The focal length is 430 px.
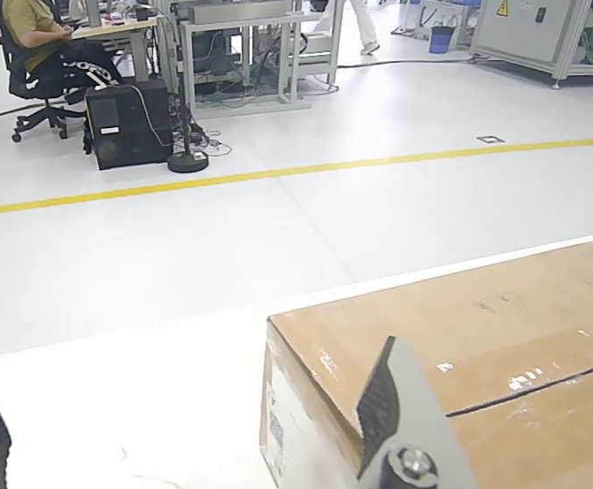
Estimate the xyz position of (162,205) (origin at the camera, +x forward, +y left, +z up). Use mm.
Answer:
(2159, 679, 213)

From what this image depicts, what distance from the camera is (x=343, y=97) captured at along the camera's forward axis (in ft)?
12.963

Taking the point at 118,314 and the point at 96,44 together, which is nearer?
the point at 118,314

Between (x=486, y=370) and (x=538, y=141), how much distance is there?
3.181 meters

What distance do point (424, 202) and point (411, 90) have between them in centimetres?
215.8

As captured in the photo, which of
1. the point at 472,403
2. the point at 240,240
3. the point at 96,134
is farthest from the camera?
the point at 96,134

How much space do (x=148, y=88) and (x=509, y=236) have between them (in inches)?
77.50

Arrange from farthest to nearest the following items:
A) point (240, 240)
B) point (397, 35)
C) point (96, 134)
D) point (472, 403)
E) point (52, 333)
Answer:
point (397, 35) > point (96, 134) > point (240, 240) > point (52, 333) > point (472, 403)

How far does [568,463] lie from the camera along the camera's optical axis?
229 mm

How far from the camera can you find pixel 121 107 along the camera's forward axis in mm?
2442

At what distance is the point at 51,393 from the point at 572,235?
86.53 inches

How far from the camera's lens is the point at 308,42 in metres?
3.947

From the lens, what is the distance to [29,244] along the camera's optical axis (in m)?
1.765

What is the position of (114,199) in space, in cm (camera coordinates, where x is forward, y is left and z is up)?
(219.1, 95.9, 26.1)

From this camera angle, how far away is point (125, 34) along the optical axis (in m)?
2.553

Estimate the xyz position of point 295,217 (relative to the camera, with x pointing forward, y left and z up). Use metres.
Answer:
(2.098, 0.010, 0.123)

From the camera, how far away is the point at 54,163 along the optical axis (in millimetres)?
2616

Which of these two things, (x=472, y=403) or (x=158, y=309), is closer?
(x=472, y=403)

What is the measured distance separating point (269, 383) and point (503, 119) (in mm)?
3557

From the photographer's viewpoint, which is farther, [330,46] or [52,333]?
[330,46]

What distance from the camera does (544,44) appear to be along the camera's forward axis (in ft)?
14.087

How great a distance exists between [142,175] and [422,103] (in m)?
2.364

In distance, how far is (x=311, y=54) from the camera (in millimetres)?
4015
